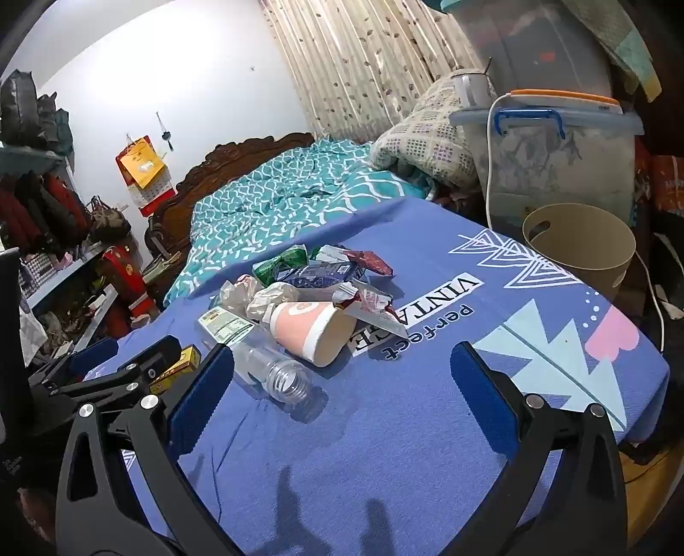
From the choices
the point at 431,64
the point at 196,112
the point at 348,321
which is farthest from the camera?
the point at 196,112

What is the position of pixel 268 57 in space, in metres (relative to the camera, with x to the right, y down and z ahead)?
(-0.710, -2.111, 1.838)

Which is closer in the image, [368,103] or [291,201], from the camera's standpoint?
[291,201]

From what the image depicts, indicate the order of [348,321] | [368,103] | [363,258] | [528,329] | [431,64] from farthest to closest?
1. [368,103]
2. [431,64]
3. [363,258]
4. [348,321]
5. [528,329]

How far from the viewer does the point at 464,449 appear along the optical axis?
13.9cm

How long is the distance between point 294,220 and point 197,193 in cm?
154.4

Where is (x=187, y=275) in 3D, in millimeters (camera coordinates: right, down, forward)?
(-534, 3, 805)

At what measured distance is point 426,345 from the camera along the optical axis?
23.6 cm

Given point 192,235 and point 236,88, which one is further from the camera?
point 236,88

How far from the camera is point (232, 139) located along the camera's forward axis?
1.985 metres

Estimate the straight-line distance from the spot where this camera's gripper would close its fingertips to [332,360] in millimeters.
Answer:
142

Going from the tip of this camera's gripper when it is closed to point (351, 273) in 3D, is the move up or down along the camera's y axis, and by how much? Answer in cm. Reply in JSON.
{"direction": "up", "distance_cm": 3.8}

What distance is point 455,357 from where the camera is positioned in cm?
10.4

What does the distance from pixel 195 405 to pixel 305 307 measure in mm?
218

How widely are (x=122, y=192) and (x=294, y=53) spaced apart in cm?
196.7

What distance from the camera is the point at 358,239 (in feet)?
1.805

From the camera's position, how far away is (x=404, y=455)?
15.5cm

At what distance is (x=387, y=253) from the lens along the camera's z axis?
1.432 feet

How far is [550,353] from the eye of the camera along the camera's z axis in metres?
0.163

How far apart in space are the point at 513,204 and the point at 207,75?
2593 millimetres

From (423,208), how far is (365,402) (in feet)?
1.466

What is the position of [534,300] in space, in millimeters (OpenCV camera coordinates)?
(197, 26, 217)

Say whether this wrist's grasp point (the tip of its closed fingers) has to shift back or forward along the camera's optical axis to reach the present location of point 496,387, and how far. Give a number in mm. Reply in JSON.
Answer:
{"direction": "back", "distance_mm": 59}

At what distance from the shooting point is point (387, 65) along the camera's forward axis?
1182 mm

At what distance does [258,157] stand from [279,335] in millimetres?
2217

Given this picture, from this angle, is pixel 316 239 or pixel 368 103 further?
pixel 368 103

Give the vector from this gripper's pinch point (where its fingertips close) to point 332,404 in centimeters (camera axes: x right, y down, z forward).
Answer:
(-0.9, 8.1, 8.9)
